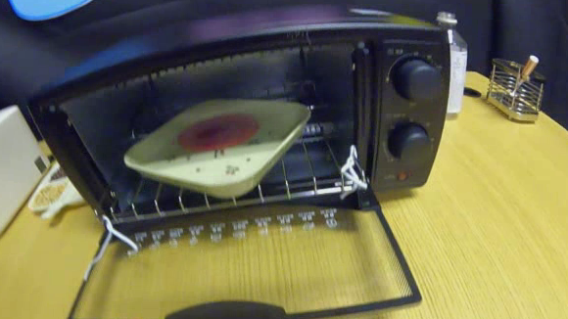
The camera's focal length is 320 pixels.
### Tell me the distance between the camera and the spot at x=114, y=297. Use a full sentence.
The estimated depth of the spot at x=114, y=297 from the camera is 0.240 m.

### Camera-to-spot at x=365, y=258 range? Use a full sentence.
The estimated depth of the spot at x=365, y=258 from the camera is 0.259 m.

### nearer the camera? the spot at x=354, y=311 or the spot at x=375, y=77
Use a full sentence.
When the spot at x=354, y=311 and the spot at x=375, y=77 are compared by distance to the camera, the closer is the spot at x=354, y=311.

### What's the depth of the spot at x=483, y=142 in this frame? Use a full sentence.
The spot at x=483, y=142 has a depth from the camera of 0.405 m.

### What's the distance from my viewpoint to the spot at x=164, y=72? Use a full sentence.
Measured from the camera, the spot at x=164, y=72 is 0.202 m away.

### how far apart the spot at x=114, y=297 and the spot at x=365, y=258
Use a full sentence.
The segment joining the spot at x=114, y=297 and the spot at x=365, y=258 has a length of 0.236 m.

